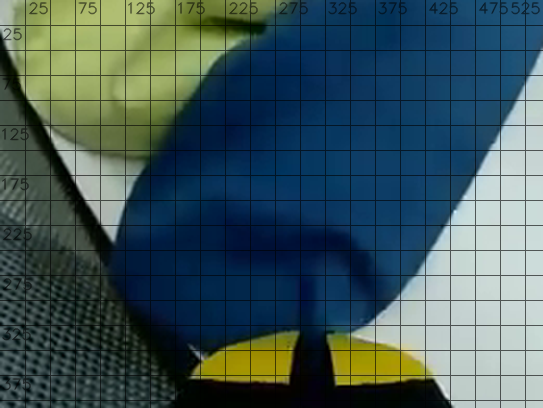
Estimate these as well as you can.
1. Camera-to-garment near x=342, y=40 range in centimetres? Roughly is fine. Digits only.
13
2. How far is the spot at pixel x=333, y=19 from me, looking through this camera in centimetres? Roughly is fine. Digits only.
13
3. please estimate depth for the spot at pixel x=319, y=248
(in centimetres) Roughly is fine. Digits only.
13
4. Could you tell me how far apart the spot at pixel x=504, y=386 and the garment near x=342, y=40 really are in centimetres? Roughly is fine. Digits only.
12
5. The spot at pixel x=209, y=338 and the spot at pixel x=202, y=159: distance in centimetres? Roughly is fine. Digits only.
5
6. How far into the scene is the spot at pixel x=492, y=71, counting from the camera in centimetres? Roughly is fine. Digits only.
14
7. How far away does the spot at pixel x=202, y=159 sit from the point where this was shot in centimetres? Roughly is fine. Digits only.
13
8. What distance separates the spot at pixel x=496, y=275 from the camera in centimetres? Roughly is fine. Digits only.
12
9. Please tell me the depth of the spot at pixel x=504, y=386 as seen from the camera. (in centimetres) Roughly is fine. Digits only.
11
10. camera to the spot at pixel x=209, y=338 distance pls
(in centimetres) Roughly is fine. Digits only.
13
